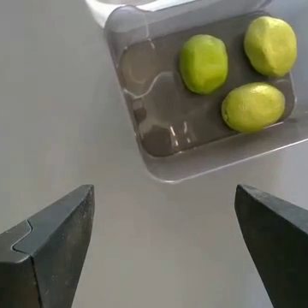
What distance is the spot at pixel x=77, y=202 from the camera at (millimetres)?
Approximately 86 millimetres.

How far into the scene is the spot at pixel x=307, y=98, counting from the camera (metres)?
0.285 metres.

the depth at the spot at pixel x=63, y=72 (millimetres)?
I'd estimate 277 millimetres.

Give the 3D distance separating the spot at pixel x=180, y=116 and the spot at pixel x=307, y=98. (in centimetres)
It comes to 13.0 centimetres.

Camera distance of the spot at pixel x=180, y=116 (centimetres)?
29.3 centimetres.

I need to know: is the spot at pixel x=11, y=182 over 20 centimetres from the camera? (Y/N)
Y

